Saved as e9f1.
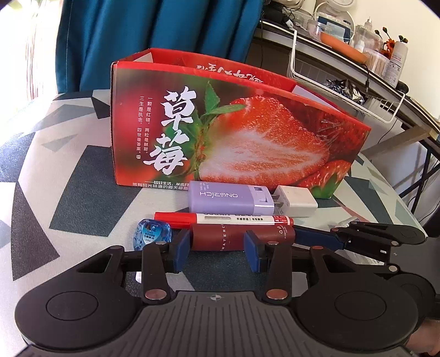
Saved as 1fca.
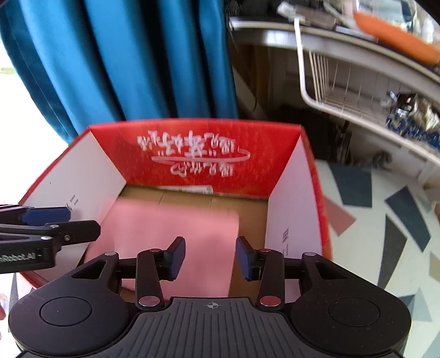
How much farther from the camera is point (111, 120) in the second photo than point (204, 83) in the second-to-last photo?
22.2 cm
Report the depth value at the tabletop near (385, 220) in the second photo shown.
24.3 cm
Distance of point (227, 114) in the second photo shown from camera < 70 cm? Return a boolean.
true
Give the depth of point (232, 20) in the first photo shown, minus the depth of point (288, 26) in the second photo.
16.4 cm
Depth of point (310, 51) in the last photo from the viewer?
20.6 cm
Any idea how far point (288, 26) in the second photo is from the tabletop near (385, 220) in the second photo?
32.0 cm
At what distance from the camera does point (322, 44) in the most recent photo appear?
19.2 cm
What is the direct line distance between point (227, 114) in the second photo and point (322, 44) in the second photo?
19.6 cm
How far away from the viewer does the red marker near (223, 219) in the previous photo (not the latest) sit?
18.3 cm
